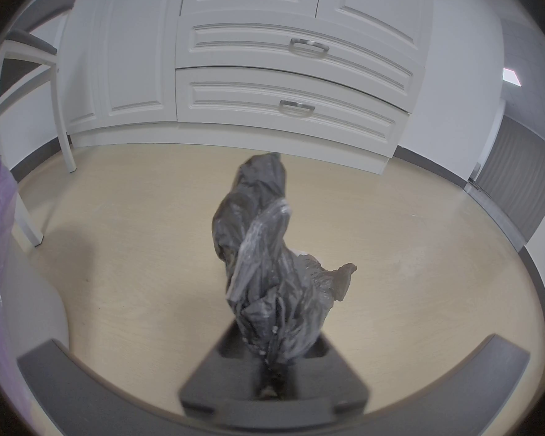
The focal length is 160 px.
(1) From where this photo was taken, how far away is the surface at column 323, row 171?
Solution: Approx. 18.9 in
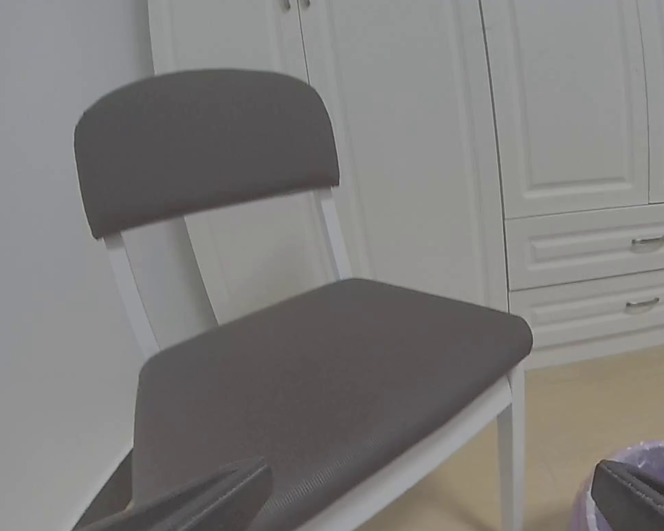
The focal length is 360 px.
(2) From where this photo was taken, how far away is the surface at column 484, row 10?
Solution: Approx. 25.2 in
